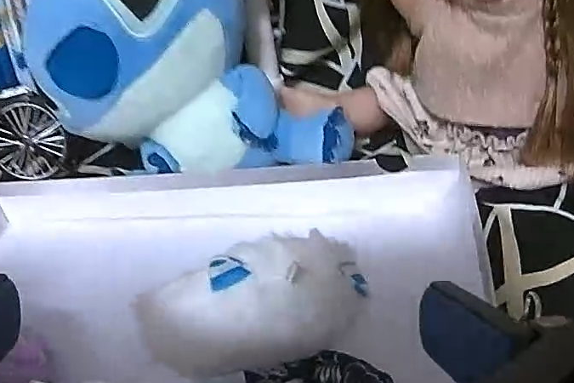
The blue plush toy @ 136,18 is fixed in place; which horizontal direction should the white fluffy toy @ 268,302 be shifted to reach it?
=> left
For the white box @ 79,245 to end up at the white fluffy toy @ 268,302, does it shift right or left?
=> right
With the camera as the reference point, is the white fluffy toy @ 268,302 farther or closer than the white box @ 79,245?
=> closer
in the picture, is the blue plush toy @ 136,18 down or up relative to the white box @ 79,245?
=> up
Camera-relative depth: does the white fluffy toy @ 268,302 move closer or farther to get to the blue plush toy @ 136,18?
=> farther
